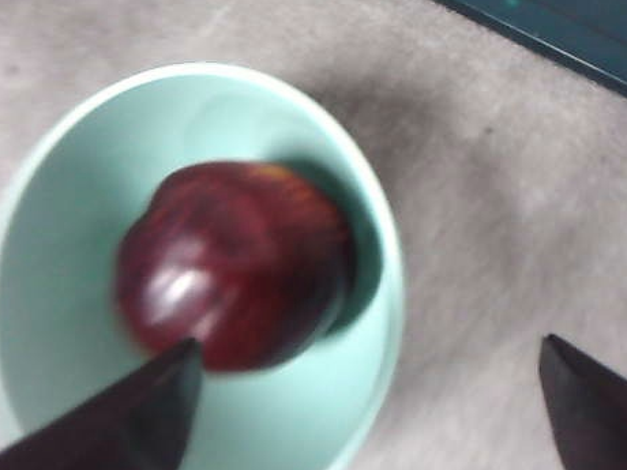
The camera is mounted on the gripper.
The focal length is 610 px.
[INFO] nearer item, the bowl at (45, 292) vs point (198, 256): Point (198, 256)
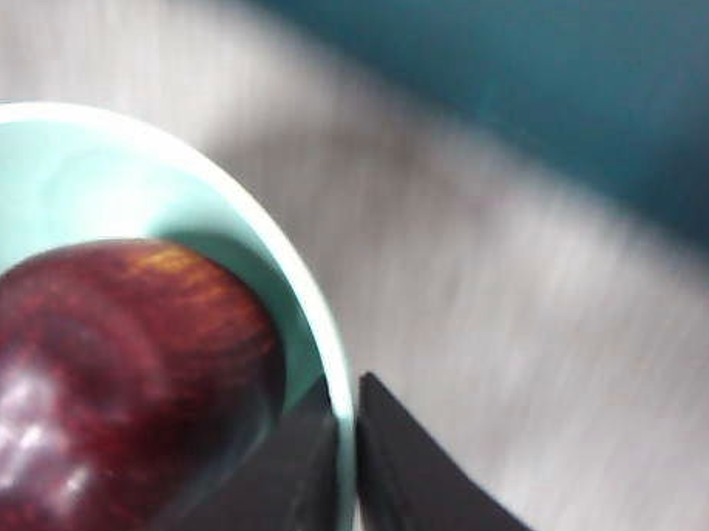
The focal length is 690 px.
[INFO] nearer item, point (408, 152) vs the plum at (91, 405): The plum at (91, 405)
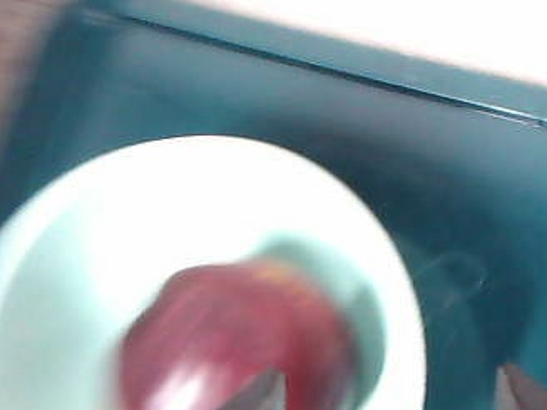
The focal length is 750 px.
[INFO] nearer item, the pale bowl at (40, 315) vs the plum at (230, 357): The plum
